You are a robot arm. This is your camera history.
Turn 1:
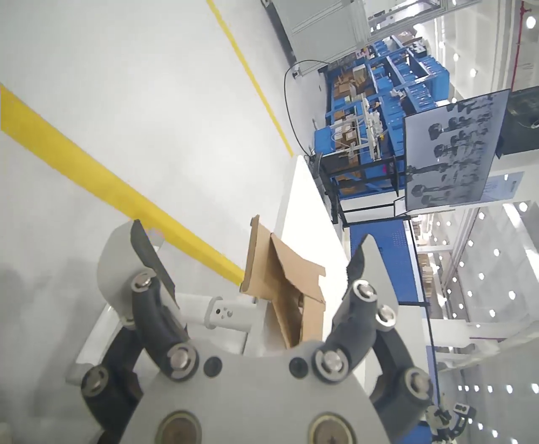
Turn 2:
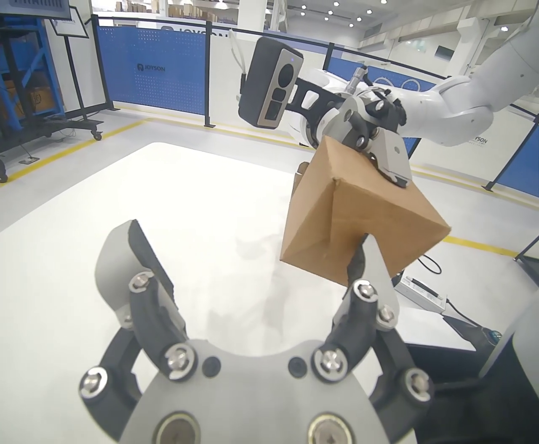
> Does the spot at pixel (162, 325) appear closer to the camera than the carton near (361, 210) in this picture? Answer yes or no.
yes
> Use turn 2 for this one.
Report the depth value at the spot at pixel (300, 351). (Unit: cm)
approximately 6.0 cm
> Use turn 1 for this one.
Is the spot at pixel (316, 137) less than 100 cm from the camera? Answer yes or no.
no
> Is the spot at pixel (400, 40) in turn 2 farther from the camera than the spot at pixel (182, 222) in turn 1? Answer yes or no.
yes
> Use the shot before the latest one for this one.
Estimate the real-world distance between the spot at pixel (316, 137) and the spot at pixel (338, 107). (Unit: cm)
approximately 179.1 cm
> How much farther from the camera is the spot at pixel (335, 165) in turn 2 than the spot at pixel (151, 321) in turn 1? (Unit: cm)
5.4 cm
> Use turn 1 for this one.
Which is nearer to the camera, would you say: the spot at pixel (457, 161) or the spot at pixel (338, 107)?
the spot at pixel (457, 161)
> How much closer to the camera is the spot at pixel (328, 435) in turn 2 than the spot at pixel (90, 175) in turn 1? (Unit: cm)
55.0 cm
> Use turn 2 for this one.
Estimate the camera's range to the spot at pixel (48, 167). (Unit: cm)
approximately 148.9 cm
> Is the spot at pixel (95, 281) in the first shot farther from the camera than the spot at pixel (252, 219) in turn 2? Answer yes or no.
yes
